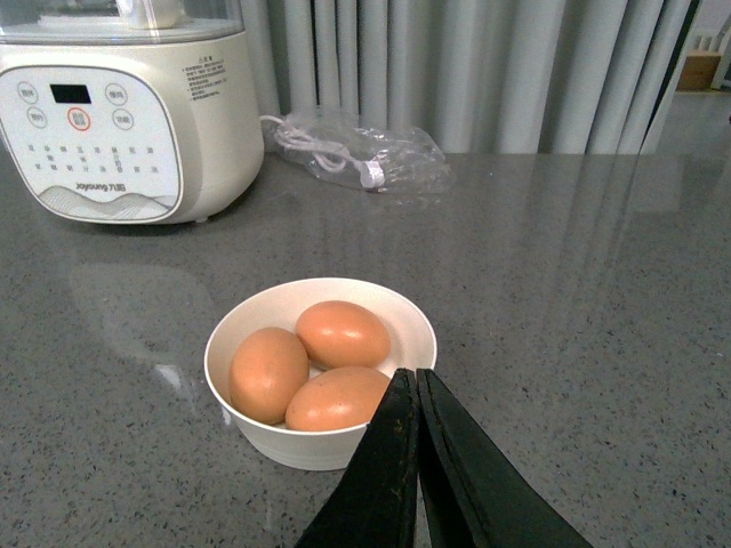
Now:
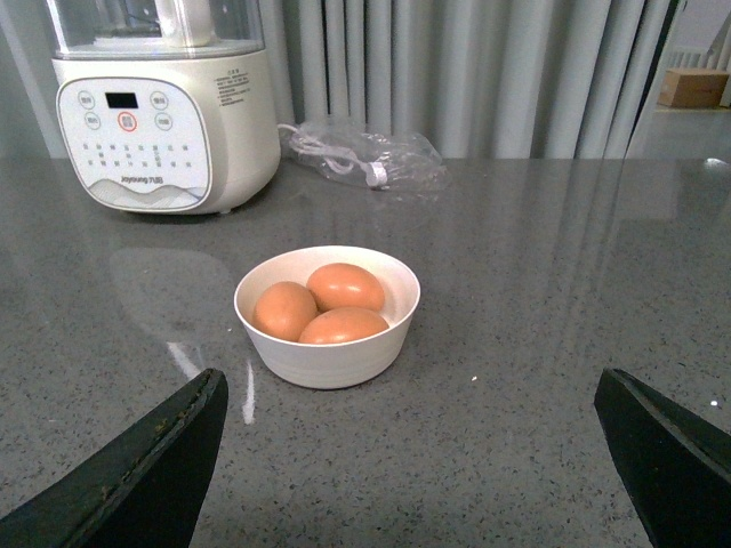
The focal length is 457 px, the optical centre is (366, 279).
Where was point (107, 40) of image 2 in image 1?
[53, 19]
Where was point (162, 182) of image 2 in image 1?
[125, 189]
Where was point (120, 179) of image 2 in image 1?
[75, 186]
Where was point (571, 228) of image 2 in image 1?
[593, 241]
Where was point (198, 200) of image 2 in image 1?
[168, 210]
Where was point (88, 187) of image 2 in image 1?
[37, 195]
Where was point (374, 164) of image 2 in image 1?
[369, 164]
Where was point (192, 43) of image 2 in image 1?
[155, 25]
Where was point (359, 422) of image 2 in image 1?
hidden
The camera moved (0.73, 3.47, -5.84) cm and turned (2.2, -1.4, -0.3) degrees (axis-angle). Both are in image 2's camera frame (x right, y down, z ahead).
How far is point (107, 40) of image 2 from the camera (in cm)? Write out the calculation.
Match in image 1: (53, 19)
Lens distortion: small
Corrected for the turn = (53, 19) rotated by (-2.2, 1.4, 0.3) degrees = (77, 44)
Shift in x = 77 - 107 = -30 px
Pixels from centre = 77 - 366 = -289 px
Depth = (focal length * move right - pixels from centre * move ahead) / shift = (457 * 0.73 - (-289) * (-5.84)) / (-30) = (333.61 - 1687.76) / (-30) = -1354.15 / (-30) = 45.1 cm
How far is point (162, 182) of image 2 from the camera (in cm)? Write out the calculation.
Match in image 1: (125, 189)
Lens distortion: small
Corrected for the turn = (125, 189) rotated by (-2.2, 1.4, 0.3) degrees = (141, 207)
Shift in y = 207 - 182 = 25 px
Pixels from centre = 207 - 279 = -72 px
Depth = (focal length * move down - pixels from centre * move ahead) / shift = (457 * 3.47 - (-72) * (-5.84)) / 25 = (1585.79 - 420.48) / 25 = 1165.31 / 25 = 46.6 cm
